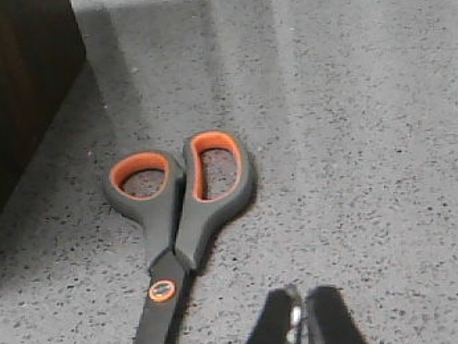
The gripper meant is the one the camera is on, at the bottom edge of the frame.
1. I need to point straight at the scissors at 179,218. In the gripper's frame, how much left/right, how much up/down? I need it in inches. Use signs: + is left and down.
2.2, 2.5
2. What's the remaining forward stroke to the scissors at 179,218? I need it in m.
0.180
